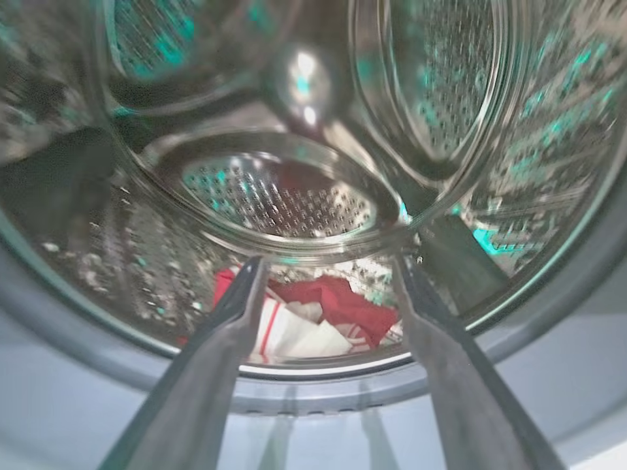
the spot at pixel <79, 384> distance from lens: 17 cm
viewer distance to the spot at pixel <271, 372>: 22 cm
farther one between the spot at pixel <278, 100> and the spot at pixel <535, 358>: The spot at pixel <278, 100>
